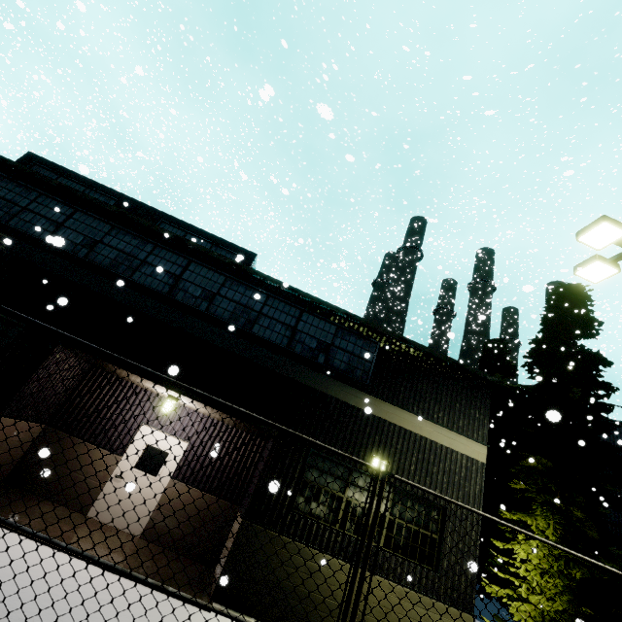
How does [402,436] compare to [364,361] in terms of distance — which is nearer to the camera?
[402,436]

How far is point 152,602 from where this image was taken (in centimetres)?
559

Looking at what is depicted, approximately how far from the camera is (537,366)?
19.4 m

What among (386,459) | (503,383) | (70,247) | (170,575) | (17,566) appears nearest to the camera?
(17,566)

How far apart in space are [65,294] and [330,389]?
306 inches

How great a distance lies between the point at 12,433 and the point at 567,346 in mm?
25699

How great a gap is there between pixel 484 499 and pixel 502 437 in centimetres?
336

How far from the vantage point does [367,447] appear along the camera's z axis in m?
8.53

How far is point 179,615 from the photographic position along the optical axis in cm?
552

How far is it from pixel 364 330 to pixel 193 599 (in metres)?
8.08

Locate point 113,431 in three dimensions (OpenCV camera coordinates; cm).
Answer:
(-578, 351, 909)

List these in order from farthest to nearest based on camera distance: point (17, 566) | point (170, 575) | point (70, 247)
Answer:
1. point (70, 247)
2. point (170, 575)
3. point (17, 566)

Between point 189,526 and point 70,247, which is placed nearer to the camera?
point 189,526

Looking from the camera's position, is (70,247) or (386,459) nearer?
(386,459)

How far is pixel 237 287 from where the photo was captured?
32.4 feet

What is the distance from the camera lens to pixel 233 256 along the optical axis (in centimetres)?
1384

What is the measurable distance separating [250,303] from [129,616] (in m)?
7.06

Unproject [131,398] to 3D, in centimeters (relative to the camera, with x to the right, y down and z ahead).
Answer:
(-550, 270, 955)

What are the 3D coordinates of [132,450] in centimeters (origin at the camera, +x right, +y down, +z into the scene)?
(-518, 405, 903)

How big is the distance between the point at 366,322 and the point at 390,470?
4.30m

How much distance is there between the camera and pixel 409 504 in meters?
8.28

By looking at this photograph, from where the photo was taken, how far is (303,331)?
31.9ft

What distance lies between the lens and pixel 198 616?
5766 millimetres
